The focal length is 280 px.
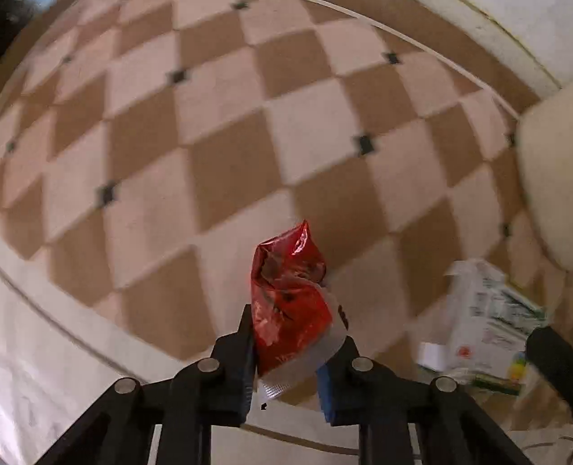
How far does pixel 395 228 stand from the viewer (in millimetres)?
151

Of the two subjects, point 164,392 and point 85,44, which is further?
point 85,44

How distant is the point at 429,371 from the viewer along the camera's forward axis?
5.46 inches

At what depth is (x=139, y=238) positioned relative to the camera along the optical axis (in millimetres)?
136

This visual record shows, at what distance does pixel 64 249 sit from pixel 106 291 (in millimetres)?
42

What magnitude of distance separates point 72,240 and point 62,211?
0.071 ft

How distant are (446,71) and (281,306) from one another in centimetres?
23.0

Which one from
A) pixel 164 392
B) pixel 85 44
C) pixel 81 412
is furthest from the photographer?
pixel 85 44

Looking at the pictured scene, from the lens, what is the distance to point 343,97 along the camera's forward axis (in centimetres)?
16.1

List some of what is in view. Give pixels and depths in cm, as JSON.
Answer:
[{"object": "red wrapper", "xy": [290, 299], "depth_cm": 9.1}, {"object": "worktop", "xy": [200, 124], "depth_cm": 14.9}]

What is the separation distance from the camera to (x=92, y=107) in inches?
5.69

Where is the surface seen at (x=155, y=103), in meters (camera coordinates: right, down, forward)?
(-0.083, -0.083, 0.149)

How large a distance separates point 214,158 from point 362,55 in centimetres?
13.4

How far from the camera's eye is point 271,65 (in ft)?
0.53

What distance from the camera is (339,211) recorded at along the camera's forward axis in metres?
0.15

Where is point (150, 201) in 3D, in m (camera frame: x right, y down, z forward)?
(-0.075, -0.018, 0.139)

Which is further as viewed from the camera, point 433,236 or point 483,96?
point 483,96

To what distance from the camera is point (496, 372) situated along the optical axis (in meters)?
0.12
